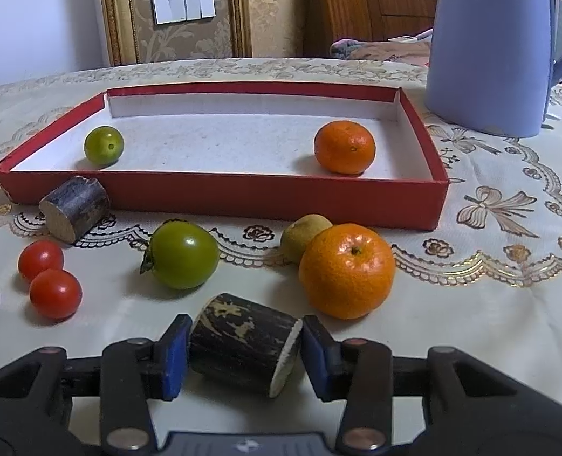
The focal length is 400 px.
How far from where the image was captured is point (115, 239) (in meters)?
0.24

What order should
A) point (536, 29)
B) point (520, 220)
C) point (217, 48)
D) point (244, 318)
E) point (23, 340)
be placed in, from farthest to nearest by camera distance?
point (217, 48) → point (536, 29) → point (520, 220) → point (23, 340) → point (244, 318)

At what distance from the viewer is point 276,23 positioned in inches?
46.10

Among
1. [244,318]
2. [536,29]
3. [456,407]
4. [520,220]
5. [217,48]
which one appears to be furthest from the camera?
[217,48]

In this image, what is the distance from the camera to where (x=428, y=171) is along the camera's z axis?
0.27 metres

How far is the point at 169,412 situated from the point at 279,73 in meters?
0.52

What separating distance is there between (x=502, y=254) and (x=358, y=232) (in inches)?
4.23

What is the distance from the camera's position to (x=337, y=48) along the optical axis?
113.0 centimetres

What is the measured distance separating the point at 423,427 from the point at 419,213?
134 millimetres

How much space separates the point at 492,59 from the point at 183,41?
0.88 metres

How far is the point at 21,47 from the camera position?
0.81 metres

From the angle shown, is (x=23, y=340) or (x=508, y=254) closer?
(x=23, y=340)

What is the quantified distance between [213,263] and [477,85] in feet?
1.12

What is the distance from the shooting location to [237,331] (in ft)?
0.41

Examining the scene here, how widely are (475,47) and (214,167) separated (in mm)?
296

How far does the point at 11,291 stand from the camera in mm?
193

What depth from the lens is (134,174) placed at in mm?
235

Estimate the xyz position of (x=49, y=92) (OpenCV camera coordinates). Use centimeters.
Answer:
(-38.2, -22.8, 56.5)

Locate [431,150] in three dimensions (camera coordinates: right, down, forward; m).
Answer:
(0.104, -0.053, 0.260)

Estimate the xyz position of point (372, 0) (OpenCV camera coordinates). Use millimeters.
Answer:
(338, -793, 1227)

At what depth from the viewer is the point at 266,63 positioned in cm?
62.6

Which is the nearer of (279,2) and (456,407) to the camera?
(456,407)

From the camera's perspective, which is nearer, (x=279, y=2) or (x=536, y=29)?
(x=536, y=29)
